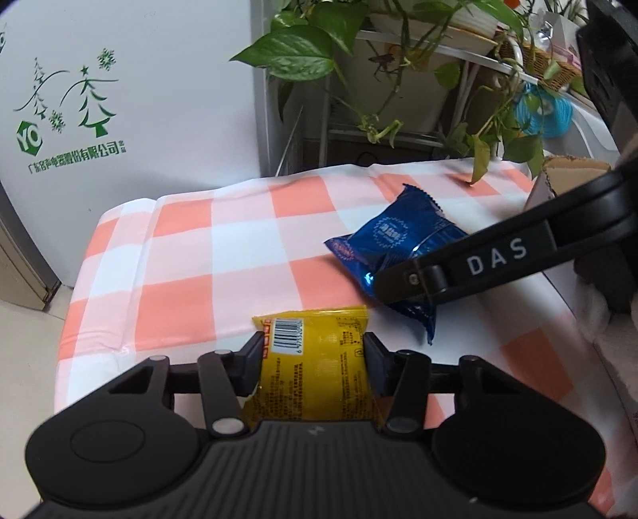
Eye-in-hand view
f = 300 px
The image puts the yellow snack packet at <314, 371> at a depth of 13 cm.
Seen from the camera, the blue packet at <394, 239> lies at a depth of 16 cm.
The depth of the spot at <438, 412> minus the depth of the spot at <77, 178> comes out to -15 cm.
